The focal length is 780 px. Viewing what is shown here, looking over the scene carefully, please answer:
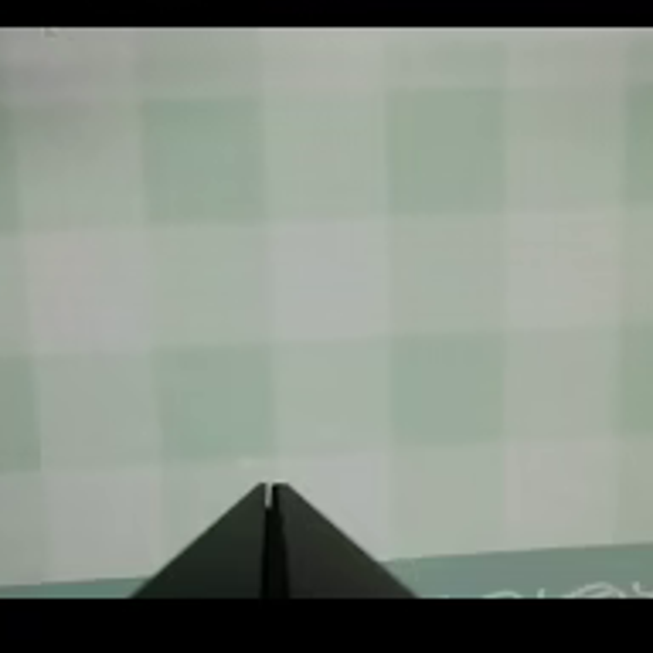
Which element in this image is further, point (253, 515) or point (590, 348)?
point (590, 348)

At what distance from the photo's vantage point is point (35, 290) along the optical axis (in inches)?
10.17

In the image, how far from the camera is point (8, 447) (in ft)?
0.86

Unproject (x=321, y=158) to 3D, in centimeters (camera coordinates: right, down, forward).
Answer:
(-0.2, -5.7, 26.9)

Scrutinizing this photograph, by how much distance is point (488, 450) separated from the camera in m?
0.29

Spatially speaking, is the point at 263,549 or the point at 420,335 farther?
the point at 420,335

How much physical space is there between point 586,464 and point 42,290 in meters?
0.21

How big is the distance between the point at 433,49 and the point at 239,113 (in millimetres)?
69

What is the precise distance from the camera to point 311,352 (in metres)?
0.28

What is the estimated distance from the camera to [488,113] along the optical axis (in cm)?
27.6

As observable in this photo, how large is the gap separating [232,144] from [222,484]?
11.9 cm

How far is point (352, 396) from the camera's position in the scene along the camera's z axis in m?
0.28

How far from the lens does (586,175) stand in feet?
0.93

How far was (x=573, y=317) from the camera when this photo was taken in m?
0.29

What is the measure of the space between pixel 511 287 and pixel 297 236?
7.9cm

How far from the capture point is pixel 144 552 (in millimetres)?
273

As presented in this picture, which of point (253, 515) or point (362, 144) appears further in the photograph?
point (362, 144)

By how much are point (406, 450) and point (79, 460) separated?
0.12 m

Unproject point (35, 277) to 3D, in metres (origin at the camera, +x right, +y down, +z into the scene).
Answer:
(-0.098, -0.017, 0.258)

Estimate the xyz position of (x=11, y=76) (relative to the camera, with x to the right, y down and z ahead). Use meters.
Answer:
(-0.102, -0.081, 0.250)

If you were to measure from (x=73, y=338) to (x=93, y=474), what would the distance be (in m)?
0.05
